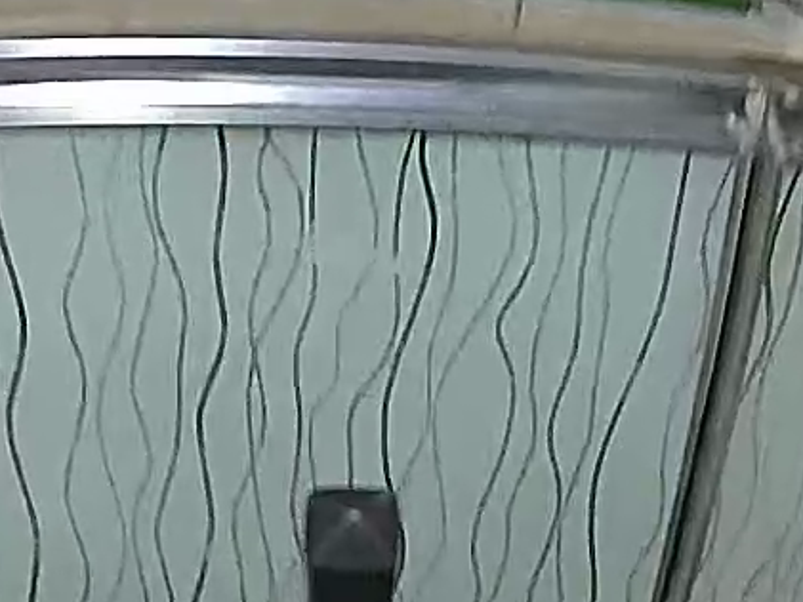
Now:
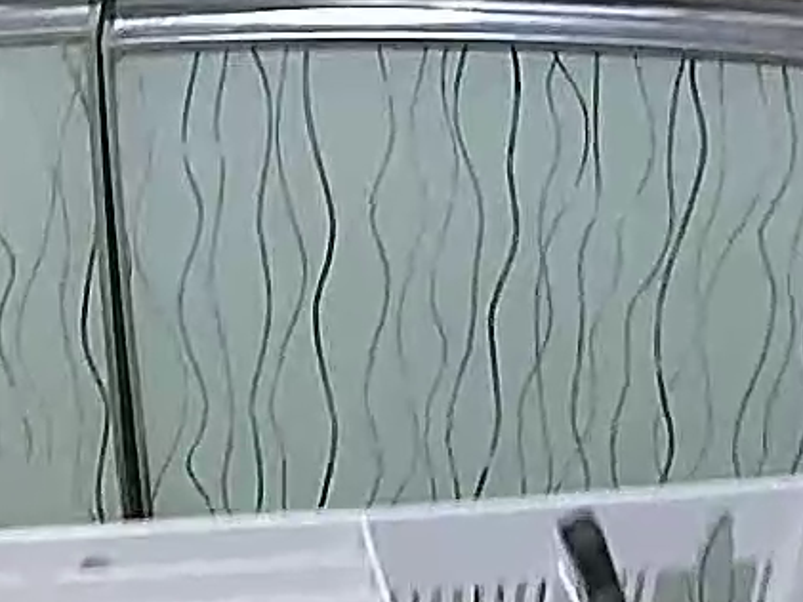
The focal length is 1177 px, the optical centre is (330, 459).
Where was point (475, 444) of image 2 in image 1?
[188, 553]
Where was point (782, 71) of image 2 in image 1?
[525, 146]
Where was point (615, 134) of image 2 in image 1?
[334, 218]
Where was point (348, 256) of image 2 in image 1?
[41, 354]
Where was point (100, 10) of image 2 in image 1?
out of view
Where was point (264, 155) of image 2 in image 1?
out of view
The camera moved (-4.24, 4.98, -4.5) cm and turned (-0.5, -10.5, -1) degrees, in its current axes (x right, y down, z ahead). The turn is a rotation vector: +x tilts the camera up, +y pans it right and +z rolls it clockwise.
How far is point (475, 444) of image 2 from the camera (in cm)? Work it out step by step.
Same point in image 1: (188, 553)
Lens distortion: small
Without the rotation = (188, 553) rotated by (0.5, 10.5, 1) degrees = (403, 542)
Shift in y = 542 - 444 = 98 px
Pixels from centre = 542 - 459 = 83 px
Depth = (focal length × move down - pixels from centre × move ahead) / shift = (1177 × 4.98 - 83 × (-4.5)) / 98 = (5861.46 - (-373.5)) / 98 = 6234.96 / 98 = 63.6 cm
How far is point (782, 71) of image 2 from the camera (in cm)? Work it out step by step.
Same point in image 1: (525, 146)
Lens distortion: too large to triangulate
Depth by eye ≈ 52.9 cm
